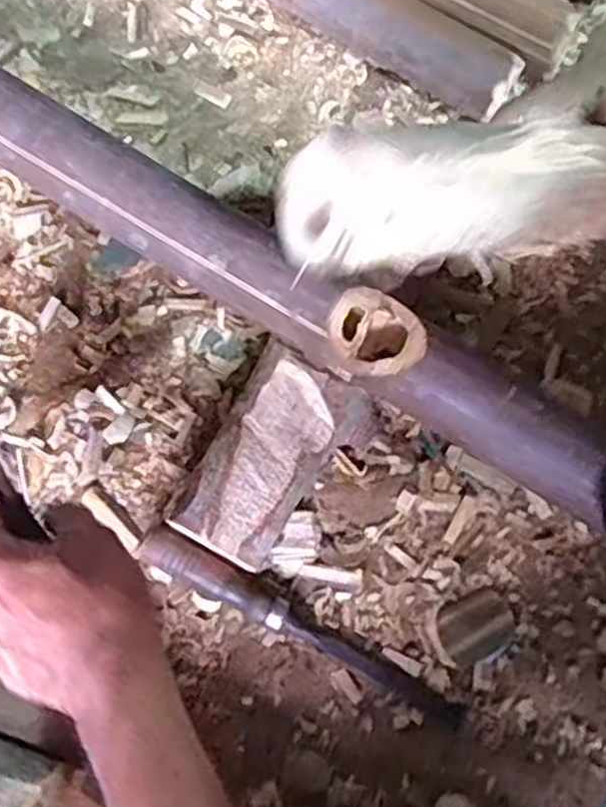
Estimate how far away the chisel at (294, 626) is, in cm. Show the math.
Opposite edges: (143, 538), (465, 719)
Real size ≈ 24.8 cm
Size in pixels = √((465 - 143)² + (719 - 538)²) = 369 px
Focal length ≈ 790 px
Depth = focal length × real size / size in pixels = 790 × 24.8 / 369 = 53.1 cm
